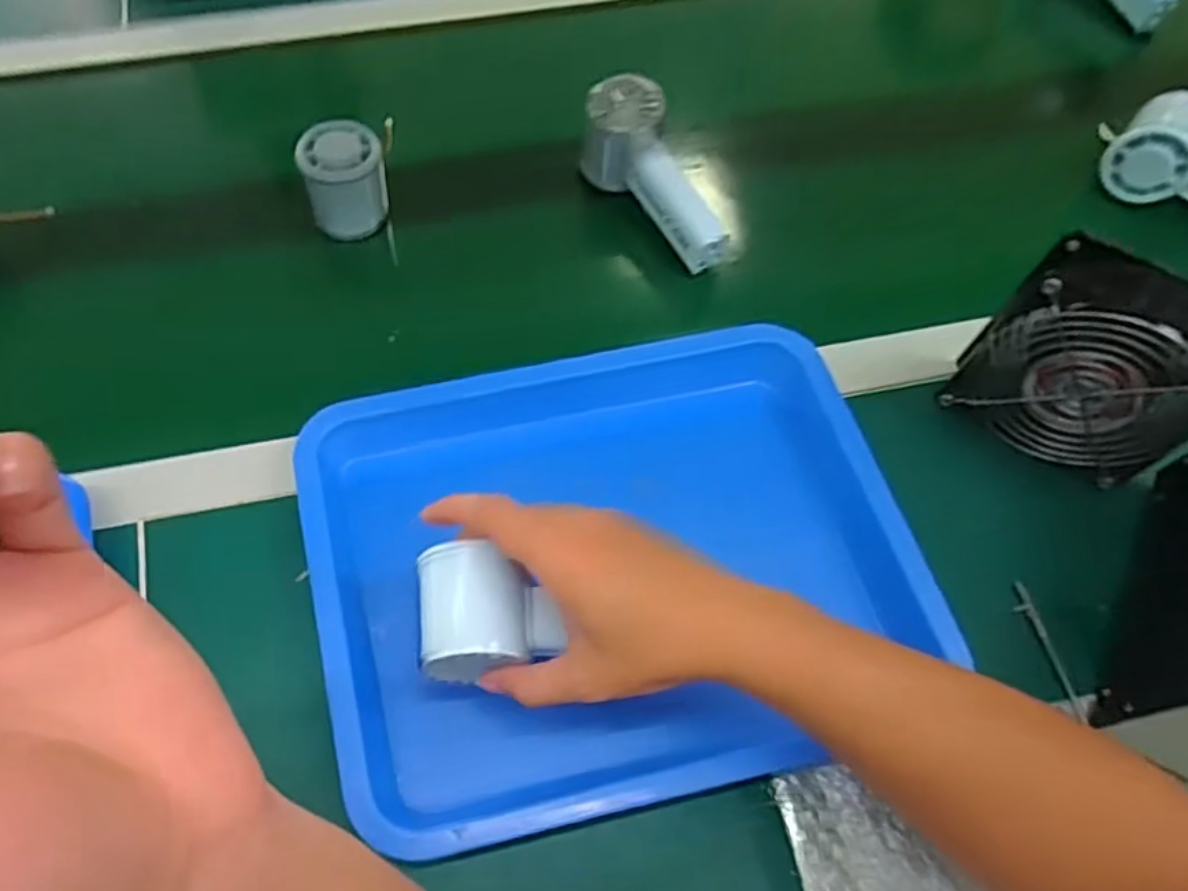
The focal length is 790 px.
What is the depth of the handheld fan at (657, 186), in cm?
57.7
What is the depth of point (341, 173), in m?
0.548
